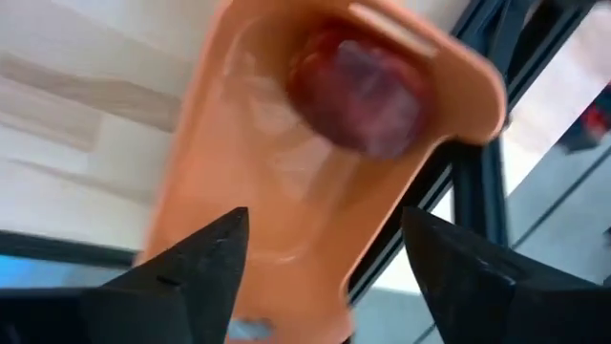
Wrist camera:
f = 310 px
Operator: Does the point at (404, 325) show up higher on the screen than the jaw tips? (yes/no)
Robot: No
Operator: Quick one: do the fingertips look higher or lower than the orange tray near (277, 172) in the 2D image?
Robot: Lower
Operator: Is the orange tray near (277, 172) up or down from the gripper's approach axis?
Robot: Down
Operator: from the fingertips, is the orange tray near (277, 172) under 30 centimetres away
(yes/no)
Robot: Yes
